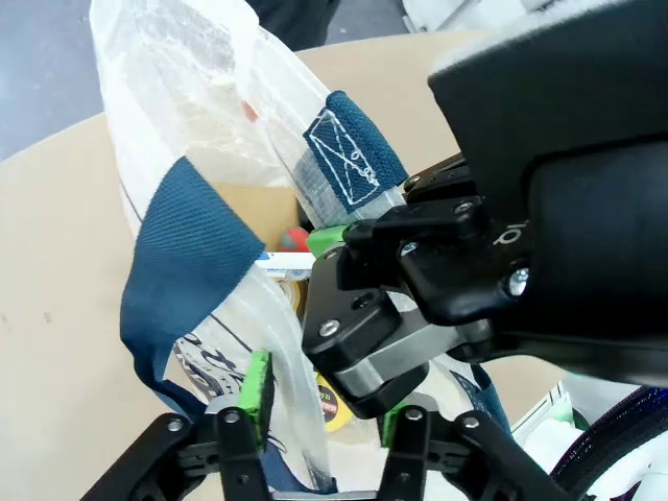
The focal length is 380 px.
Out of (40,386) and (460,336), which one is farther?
(40,386)

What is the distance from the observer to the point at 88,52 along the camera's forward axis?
113.7 centimetres

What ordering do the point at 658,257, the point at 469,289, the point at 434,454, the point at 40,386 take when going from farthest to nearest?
the point at 40,386 > the point at 434,454 > the point at 469,289 > the point at 658,257

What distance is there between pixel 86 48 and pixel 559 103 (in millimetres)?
1810

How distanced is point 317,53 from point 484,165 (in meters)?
0.473

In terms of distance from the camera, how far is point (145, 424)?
34.8 centimetres

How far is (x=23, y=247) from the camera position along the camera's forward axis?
1.041 feet

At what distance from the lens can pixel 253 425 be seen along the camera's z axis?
97 millimetres

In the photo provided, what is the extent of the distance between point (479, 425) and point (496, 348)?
0.121 feet

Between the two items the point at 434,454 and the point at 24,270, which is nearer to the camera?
the point at 434,454

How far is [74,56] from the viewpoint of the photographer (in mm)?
1116

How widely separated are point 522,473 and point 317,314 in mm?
63

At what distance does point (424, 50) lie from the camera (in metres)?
0.507

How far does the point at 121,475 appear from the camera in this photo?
0.230ft

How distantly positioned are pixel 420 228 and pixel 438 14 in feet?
5.697

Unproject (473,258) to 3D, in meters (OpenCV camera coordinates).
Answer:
(0.027, -0.003, 0.074)

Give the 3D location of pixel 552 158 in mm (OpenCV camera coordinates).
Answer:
(33, -18, 51)

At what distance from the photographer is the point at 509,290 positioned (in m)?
0.064

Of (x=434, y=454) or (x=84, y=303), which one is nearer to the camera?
(x=434, y=454)

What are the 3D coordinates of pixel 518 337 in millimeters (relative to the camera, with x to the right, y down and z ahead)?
(34, 13, 67)

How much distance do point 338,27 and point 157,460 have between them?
191.9 centimetres

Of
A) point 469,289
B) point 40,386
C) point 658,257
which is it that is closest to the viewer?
point 658,257

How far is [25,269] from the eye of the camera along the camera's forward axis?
31.7 centimetres
